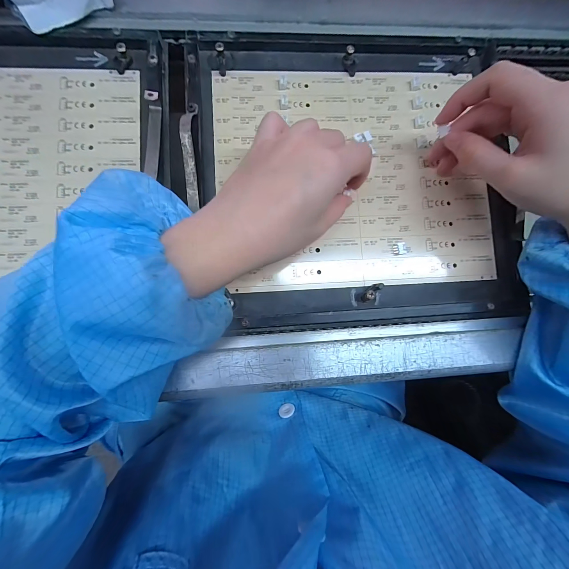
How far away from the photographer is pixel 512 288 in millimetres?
250

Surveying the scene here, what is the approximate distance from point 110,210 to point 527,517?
0.324m

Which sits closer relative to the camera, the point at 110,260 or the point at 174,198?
the point at 110,260

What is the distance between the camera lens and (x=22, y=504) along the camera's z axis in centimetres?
15.3

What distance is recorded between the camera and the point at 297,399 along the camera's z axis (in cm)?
34.0

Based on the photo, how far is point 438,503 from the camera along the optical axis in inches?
8.22

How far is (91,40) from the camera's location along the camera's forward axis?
23.6cm

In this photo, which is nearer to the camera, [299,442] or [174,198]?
[174,198]

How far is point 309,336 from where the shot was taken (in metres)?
0.231

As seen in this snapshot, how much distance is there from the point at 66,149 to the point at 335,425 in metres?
0.377

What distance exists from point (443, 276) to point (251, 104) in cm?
24.3

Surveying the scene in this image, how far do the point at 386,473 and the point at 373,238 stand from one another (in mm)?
217

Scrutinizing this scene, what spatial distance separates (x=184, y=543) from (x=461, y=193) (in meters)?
0.366

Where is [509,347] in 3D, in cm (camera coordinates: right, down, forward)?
(20.4, 5.7, 24.1)

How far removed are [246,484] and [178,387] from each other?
4.68 inches

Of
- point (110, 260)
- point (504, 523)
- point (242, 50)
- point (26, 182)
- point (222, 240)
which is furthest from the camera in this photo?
point (242, 50)

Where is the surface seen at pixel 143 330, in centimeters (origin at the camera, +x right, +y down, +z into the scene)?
(-7.1, 2.3, 13.3)

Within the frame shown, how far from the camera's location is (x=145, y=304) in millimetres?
131

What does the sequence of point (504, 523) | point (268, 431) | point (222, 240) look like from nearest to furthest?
1. point (222, 240)
2. point (504, 523)
3. point (268, 431)

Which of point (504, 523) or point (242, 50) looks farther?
point (242, 50)

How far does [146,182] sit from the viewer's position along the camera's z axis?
179mm

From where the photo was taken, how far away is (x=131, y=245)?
0.136 m

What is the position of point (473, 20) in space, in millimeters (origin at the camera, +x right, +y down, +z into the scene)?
(190, -265, 267)
